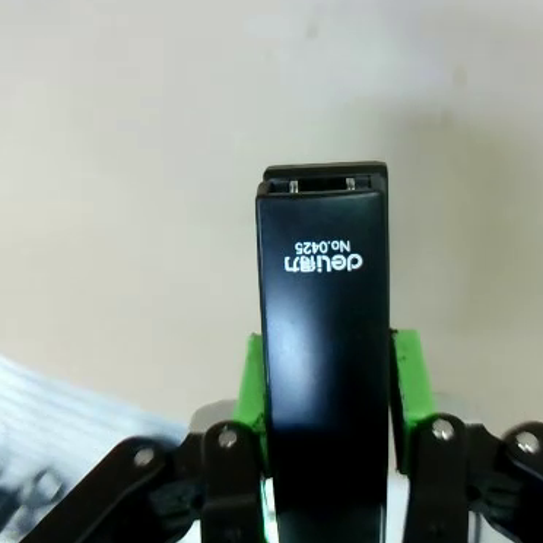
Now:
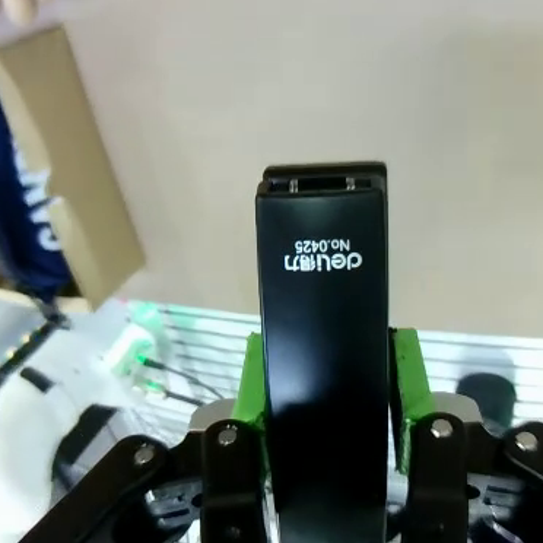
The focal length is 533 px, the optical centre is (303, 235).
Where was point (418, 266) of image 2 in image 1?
[58, 320]
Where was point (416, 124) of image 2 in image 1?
[62, 183]
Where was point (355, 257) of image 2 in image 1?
moved
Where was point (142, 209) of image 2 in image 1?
out of view
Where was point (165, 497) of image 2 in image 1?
on the gripper
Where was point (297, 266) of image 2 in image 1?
moved
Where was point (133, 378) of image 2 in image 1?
out of view
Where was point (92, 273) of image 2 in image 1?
out of view
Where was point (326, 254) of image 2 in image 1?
moved
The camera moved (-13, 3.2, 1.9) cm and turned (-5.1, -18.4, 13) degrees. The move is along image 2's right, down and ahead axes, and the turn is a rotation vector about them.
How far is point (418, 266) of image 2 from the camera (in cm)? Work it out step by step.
Same point in image 1: (58, 320)
Lens distortion: too large to triangulate
Estimated depth ≈ 39.4 cm
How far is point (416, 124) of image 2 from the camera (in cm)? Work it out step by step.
Same point in image 1: (62, 183)
Lens distortion: too large to triangulate
Estimated depth ≈ 33.8 cm
